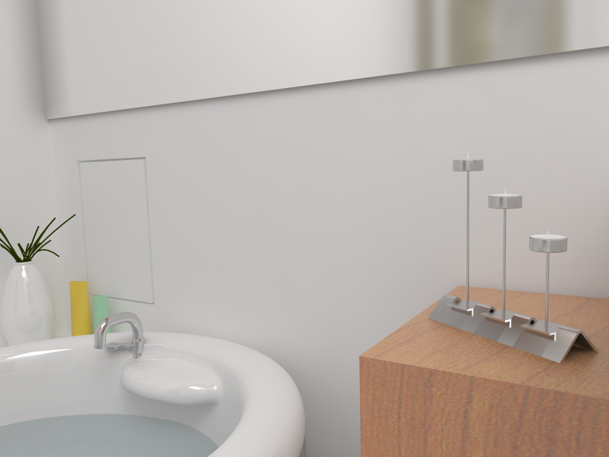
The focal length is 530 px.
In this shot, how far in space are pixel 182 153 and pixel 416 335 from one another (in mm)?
702

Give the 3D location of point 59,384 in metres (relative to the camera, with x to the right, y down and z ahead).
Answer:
(-0.48, 0.31, 1.04)

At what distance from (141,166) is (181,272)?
253 mm

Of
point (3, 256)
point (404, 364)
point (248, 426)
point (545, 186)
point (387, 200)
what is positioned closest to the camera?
point (404, 364)

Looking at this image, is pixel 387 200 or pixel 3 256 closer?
pixel 387 200

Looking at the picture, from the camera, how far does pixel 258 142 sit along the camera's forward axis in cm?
100

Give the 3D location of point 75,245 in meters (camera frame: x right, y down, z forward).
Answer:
(-0.58, 0.04, 1.33)

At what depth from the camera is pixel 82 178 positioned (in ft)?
4.23

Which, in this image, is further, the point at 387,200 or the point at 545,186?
the point at 387,200

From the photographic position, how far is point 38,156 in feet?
4.31

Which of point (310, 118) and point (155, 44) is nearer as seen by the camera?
point (310, 118)

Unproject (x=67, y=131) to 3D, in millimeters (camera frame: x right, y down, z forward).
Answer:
(-584, -240, 1301)

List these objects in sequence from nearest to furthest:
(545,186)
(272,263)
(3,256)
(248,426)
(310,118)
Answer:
(248,426) < (545,186) < (310,118) < (272,263) < (3,256)

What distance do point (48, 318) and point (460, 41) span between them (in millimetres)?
1042

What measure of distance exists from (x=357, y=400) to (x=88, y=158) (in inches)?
33.2

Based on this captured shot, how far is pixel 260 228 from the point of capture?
3.34ft

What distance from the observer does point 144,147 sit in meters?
1.16

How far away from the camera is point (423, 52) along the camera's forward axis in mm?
809

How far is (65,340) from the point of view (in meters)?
1.07

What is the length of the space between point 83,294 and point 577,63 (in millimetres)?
1140

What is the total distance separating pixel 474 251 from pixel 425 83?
0.89 ft

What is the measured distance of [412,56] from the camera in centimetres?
82

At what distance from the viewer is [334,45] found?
0.89m
